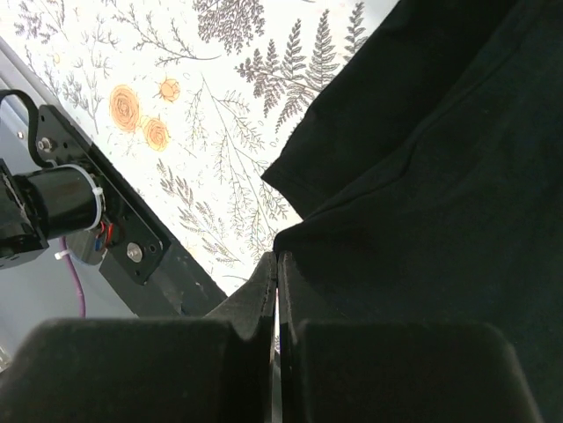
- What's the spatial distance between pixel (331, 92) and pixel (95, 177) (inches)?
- Roughly 9.3in
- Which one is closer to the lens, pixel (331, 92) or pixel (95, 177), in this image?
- Pixel (331, 92)
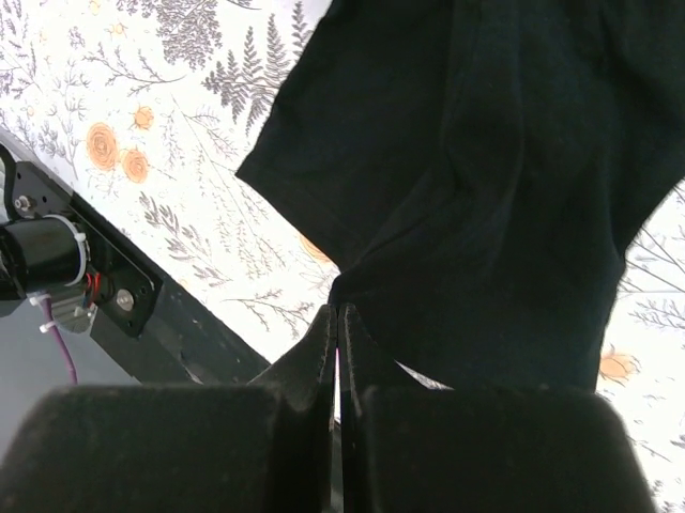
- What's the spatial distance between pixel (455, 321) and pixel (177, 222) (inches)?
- Roughly 9.0in
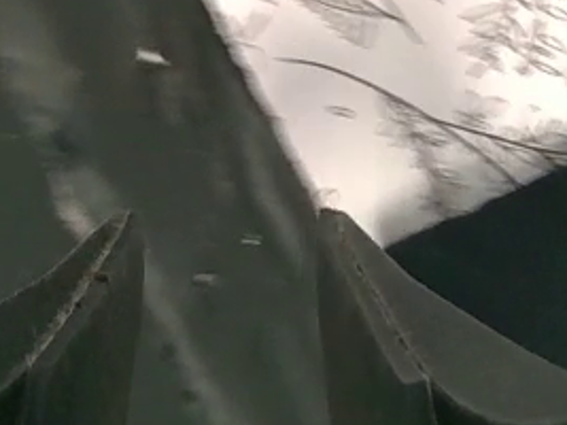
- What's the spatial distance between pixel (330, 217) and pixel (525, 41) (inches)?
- Roughly 2.1in
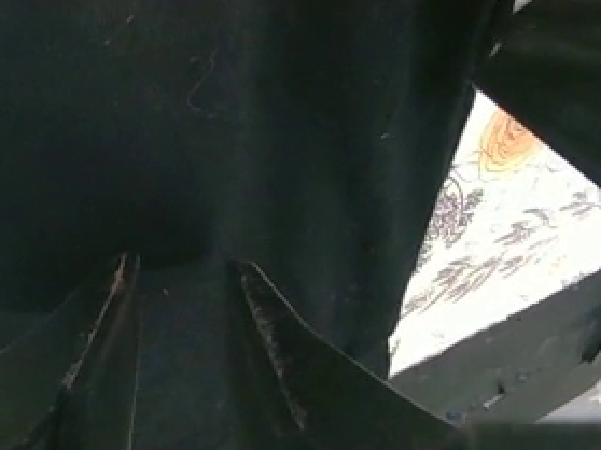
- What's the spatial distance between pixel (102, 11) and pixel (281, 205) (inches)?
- Roughly 2.3in
